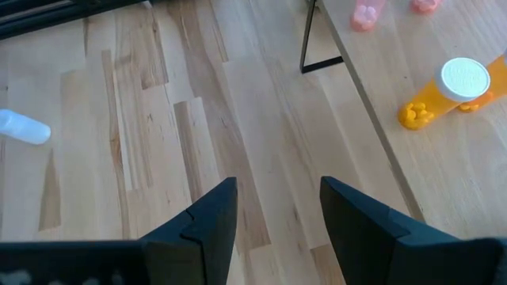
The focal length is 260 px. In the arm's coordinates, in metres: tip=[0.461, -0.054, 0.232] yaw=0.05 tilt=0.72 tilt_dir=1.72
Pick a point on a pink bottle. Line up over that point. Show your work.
Pink bottle: pixel (365, 13)
Where the gripper would land: (283, 220)
Offset right in the picture ≈ 0.082 m
Offset up in the picture ≈ 0.173 m
Picture right, in the arm's axes = (cos(yaw), sin(yaw)) = (cos(0.05), sin(0.05)) = (0.999, 0.050)
Picture up, in the arm's axes = (-sin(yaw), cos(yaw)) = (-0.050, 0.999)
Move = offset right × picture right + offset up × picture up = 0.082 × (0.999, 0.050) + 0.173 × (-0.050, 0.999) = (0.073, 0.177) m
New position = tip + move = (0.461, -0.054) + (0.073, 0.177) = (0.534, 0.123) m
Length of the move = √(0.073² + 0.177²) = 0.191 m
Lined up before the move (within 0.02 m)? 0.191 ≥ 0.02, so no
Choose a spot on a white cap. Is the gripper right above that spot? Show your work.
White cap: pixel (463, 80)
Where the gripper would land: (283, 220)
Offset right in the picture ≈ 0.107 m
Offset up in the picture ≈ 0.065 m
Picture right, in the arm's axes = (cos(yaw), sin(yaw)) = (cos(0.05), sin(0.05)) = (0.999, 0.050)
Picture up, in the arm's axes = (-sin(yaw), cos(yaw)) = (-0.050, 0.999)
Move = offset right × picture right + offset up × picture up = 0.107 × (0.999, 0.050) + 0.065 × (-0.050, 0.999) = (0.104, 0.070) m
New position = tip + move = (0.461, -0.054) + (0.104, 0.070) = (0.565, 0.016) m
Length of the move = √(0.104² + 0.070²) = 0.125 m
Lined up (within 0.02 m)? 0.125 ≥ 0.02, so no
